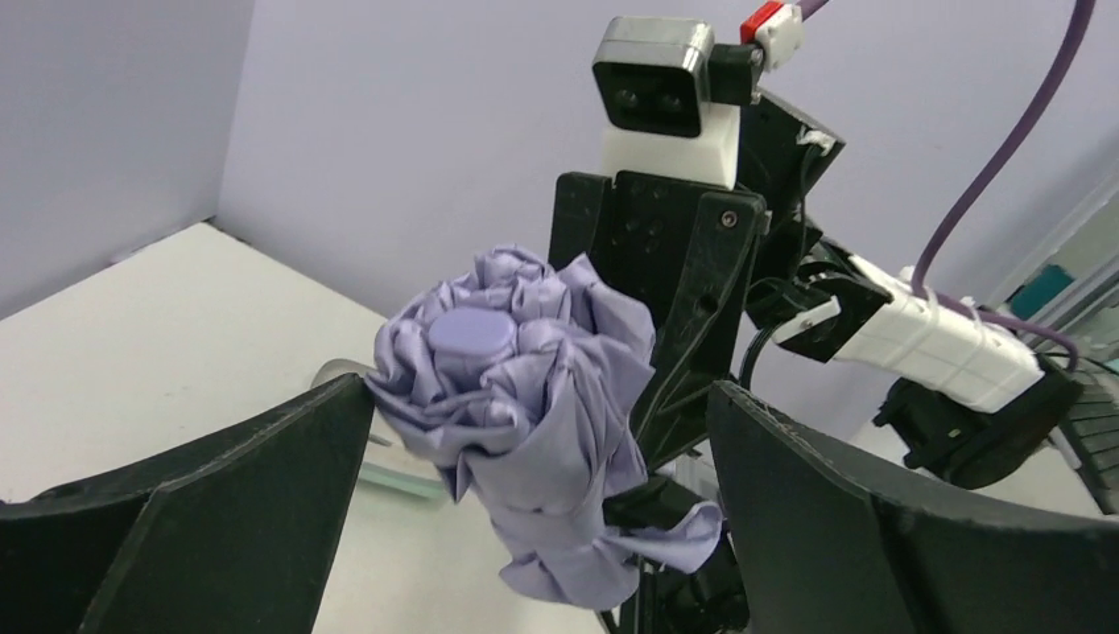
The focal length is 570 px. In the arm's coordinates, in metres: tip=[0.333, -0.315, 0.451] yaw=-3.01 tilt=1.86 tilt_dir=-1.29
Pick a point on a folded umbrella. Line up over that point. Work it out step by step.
Folded umbrella: at (528, 395)
Where the gripper would land: (536, 389)
Gap right in the image ≈ -0.006 m
Gap up in the image ≈ -0.017 m
Image right, in the arm's axes = (cos(yaw), sin(yaw)) = (cos(-3.01), sin(-3.01)) = (-0.991, -0.131)
Image up, in the arm's axes = (-sin(yaw), cos(yaw)) = (0.131, -0.991)
Move = gap right × image right + gap up × image up = -0.006 × (-0.991, -0.131) + (-0.017) × (0.131, -0.991) = (0.004, 0.018) m
Goal = tip + move = (0.333, -0.315) + (0.004, 0.018) = (0.337, -0.297) m
Length of the move = √(0.004² + 0.018²) = 0.018 m
Already lined up (within 0.02 m)? 0.018 < 0.02, so yes
